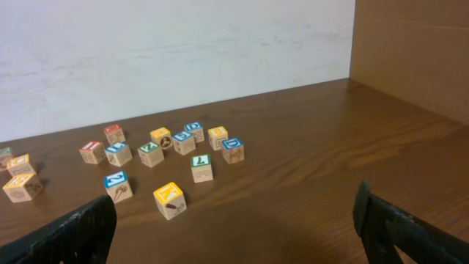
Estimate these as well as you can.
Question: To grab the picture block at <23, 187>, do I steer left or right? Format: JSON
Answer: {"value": "left"}

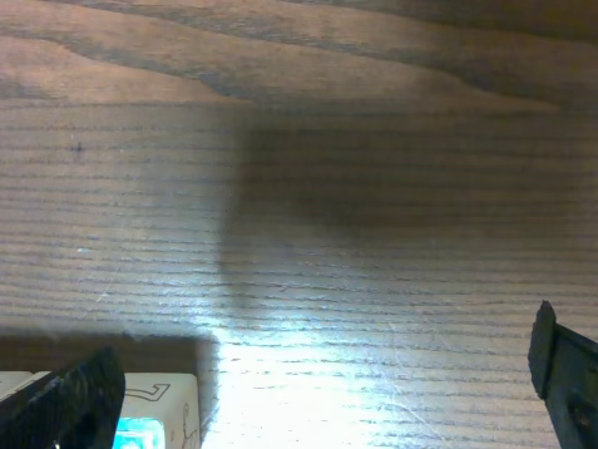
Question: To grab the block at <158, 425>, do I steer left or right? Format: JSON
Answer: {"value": "left"}

